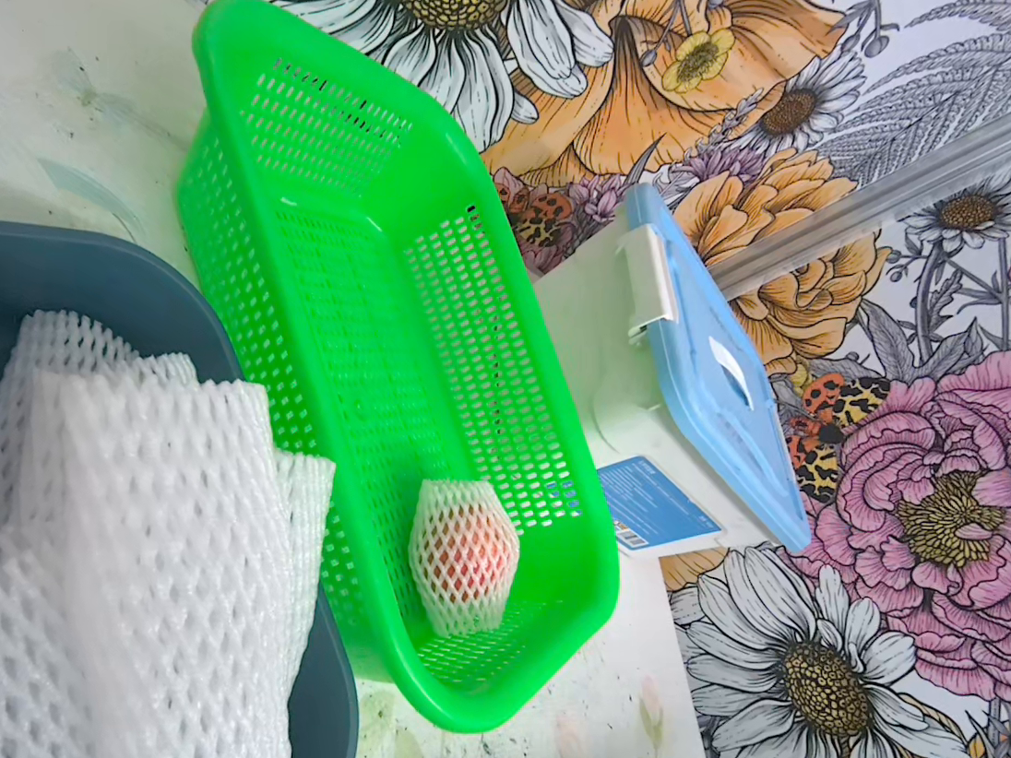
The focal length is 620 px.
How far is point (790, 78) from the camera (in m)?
0.605
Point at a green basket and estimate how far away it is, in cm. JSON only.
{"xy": [347, 229], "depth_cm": 49.1}
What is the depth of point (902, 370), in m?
0.730
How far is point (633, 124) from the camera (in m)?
0.633
